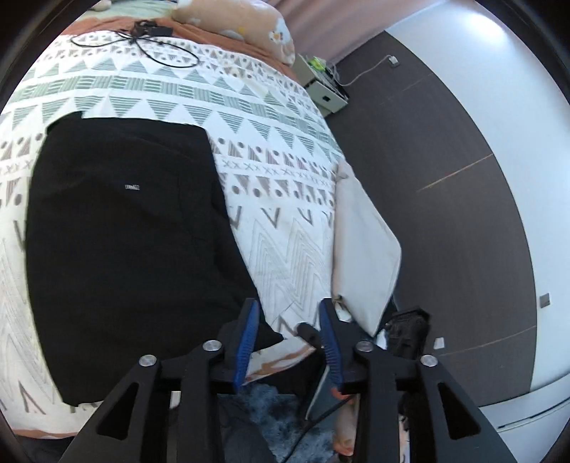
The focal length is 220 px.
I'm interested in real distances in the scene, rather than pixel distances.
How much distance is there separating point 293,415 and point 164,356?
761mm

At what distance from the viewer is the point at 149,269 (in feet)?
0.675

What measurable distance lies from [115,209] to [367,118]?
1609 millimetres

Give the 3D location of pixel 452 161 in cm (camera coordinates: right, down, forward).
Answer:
(100.7, -50.8, 96.2)

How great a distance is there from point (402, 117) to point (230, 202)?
141.6 centimetres

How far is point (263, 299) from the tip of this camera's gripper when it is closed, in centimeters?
19.9

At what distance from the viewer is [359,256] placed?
473mm

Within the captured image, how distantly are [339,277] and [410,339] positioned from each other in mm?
224

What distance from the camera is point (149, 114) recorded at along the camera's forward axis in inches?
11.13

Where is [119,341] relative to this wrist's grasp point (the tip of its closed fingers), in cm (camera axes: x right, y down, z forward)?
(-16.6, 6.0, 2.6)

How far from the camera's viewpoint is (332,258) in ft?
1.437

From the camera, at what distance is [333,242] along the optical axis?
0.461 metres

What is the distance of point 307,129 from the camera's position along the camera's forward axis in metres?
0.603

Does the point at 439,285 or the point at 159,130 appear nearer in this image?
the point at 159,130

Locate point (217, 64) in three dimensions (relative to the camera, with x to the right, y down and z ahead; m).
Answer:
(-0.203, -0.538, 0.455)

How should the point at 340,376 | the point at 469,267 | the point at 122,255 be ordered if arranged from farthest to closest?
the point at 469,267 > the point at 122,255 > the point at 340,376

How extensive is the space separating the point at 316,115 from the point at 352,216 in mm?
457

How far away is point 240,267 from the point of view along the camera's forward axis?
287 mm

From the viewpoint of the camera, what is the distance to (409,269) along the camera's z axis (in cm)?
122.1

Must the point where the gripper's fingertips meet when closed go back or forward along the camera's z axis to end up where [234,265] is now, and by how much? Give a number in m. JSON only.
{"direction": "forward", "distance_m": 0.152}

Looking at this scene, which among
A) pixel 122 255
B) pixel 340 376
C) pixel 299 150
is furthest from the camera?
pixel 299 150

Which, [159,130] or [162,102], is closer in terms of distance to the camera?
[159,130]

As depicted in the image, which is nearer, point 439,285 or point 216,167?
point 216,167

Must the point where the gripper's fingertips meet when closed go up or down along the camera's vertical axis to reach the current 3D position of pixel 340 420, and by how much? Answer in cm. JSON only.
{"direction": "down", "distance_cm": 16.3}

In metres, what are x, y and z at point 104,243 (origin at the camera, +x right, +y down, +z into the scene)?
(-0.197, -0.003, 0.178)

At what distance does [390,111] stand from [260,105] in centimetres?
117.7

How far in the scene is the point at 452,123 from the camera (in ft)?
2.960
